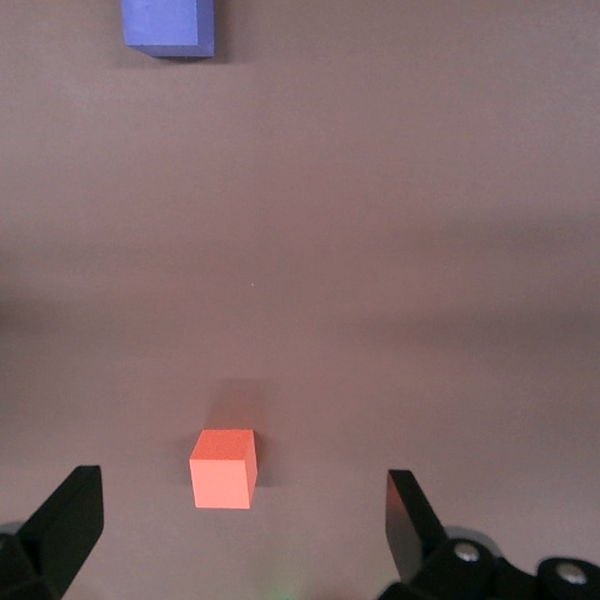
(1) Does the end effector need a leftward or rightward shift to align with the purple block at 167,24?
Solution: Left.
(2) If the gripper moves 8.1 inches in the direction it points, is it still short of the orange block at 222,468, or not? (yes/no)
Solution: Yes.
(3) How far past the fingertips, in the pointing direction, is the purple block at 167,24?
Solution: 9.4 inches.
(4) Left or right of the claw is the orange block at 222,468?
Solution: Left.
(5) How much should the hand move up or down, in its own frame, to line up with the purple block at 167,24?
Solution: Up 9.8 inches.
